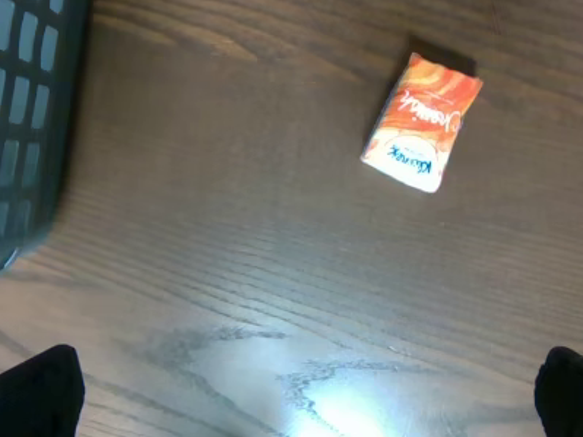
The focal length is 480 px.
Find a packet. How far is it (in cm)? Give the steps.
Position in the image: (436, 92)
Edges: (397, 178), (444, 67)
Apparent size = sqrt((444 - 397)^2 + (178 - 67)^2) = 121 px
True size: about 7.3 cm
Depth = focal length * true size / apparent size = 480 * 7.3 / 121 = 29.0 cm
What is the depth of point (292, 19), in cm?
32.6
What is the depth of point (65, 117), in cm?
33.1
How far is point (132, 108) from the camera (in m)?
0.34
